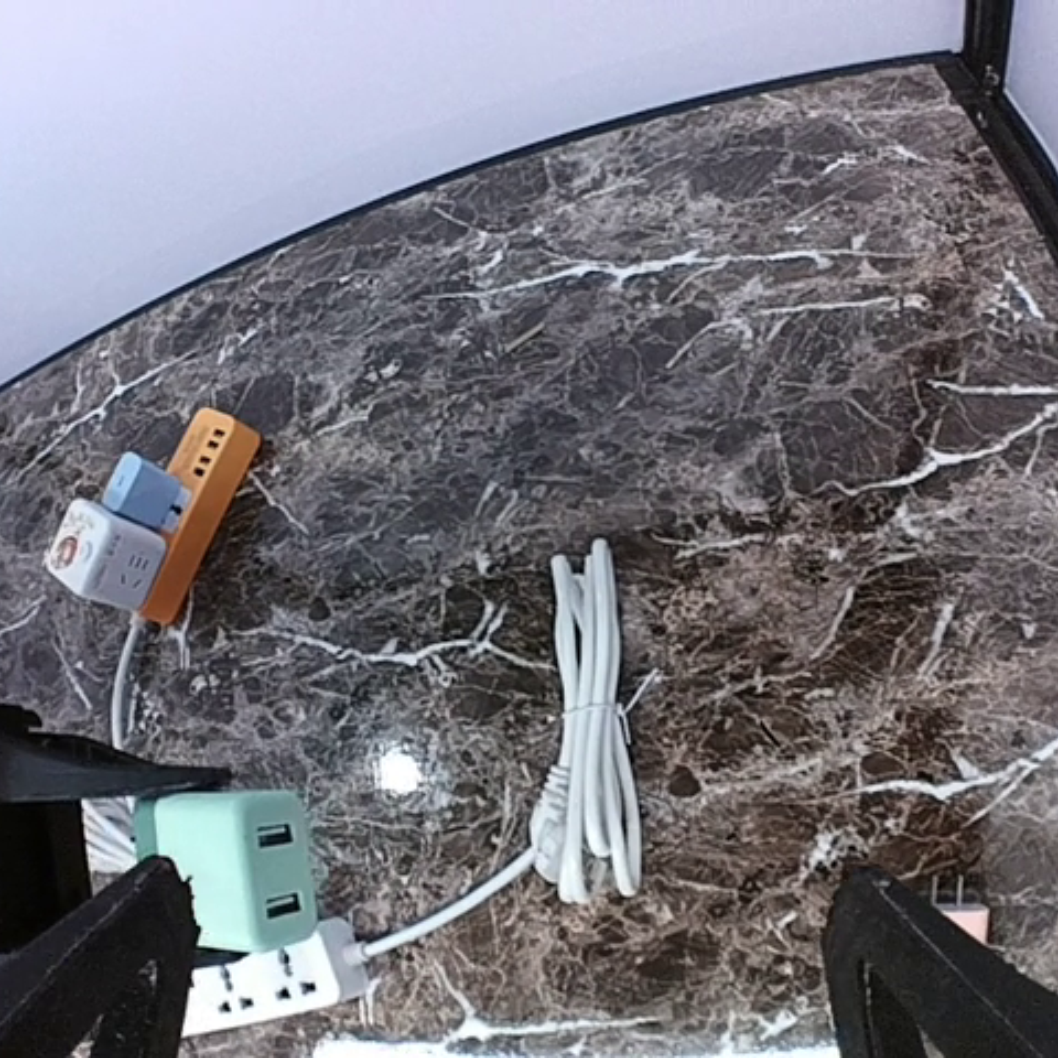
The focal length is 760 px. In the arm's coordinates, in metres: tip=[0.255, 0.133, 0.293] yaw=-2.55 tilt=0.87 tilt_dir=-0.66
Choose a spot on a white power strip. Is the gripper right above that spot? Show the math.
White power strip: at (298, 979)
Spot straight below the gripper: (716, 831)
Error right in the picture ≈ -0.224 m
Error up in the picture ≈ -0.090 m
Picture right, in the arm's axes = (cos(yaw), sin(yaw)) = (cos(-2.55), sin(-2.55)) = (-0.830, -0.558)
Picture up, in the arm's axes = (-sin(yaw), cos(yaw)) = (0.558, -0.830)
Move = error right * picture right + error up * picture up = -0.224 * (-0.830, -0.558) + (-0.090) * (0.558, -0.830) = (0.136, 0.200) m
New position = tip + move = (0.255, 0.133) + (0.136, 0.200) = (0.391, 0.333) m
Length of the move = sqrt(0.136^2 + 0.200^2) = 0.242 m
Lined up (within 0.02 m)? 0.242 >= 0.02, so no
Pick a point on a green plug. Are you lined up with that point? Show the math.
Green plug: at (239, 843)
Spot straight below the gripper: (716, 831)
Error right in the picture ≈ -0.084 m
Error up in the picture ≈ 0.004 m
Picture right, in the arm's axes = (cos(yaw), sin(yaw)) = (cos(-2.55), sin(-2.55)) = (-0.830, -0.558)
Picture up, in the arm's axes = (-sin(yaw), cos(yaw)) = (0.558, -0.830)
Move = error right * picture right + error up * picture up = -0.084 * (-0.830, -0.558) + 0.004 * (0.558, -0.830) = (0.072, 0.044) m
New position = tip + move = (0.255, 0.133) + (0.072, 0.044) = (0.327, 0.177) m
Length of the move = sqrt(0.072^2 + 0.044^2) = 0.084 m
Lined up (within 0.02 m)? 0.084 >= 0.02, so no
